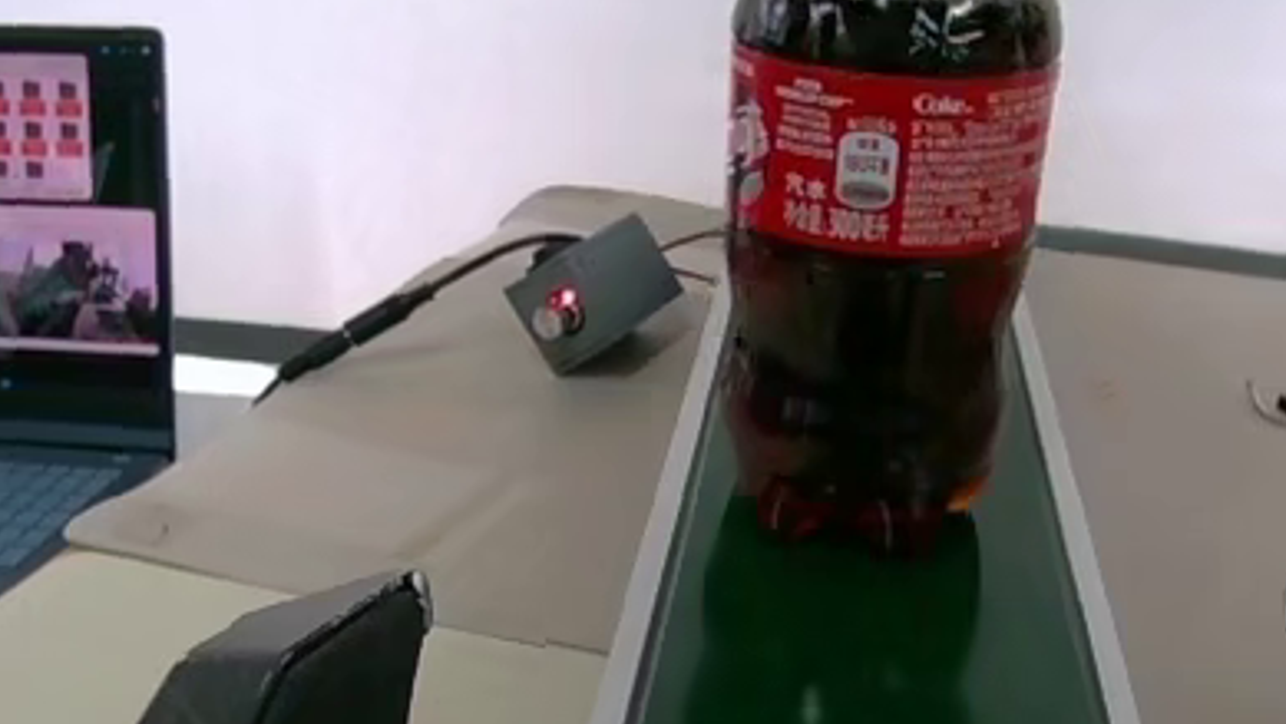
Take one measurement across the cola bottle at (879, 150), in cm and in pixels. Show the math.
Real size ≈ 6.1 cm
Edges: (733, 144), (1043, 157)
Size in pixels = √((1043 - 733)² + (157 - 144)²) = 310 px
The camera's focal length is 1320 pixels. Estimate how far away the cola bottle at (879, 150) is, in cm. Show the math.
Depth = focal length × real size / size in pixels = 1320 × 6.1 / 310 = 26.0 cm
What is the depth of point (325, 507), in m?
0.441
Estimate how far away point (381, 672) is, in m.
0.093
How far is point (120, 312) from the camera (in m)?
0.754
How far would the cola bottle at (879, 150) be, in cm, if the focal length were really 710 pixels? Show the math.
Depth = focal length × real size / size in pixels = 710 × 6.1 / 310 = 14.0 cm
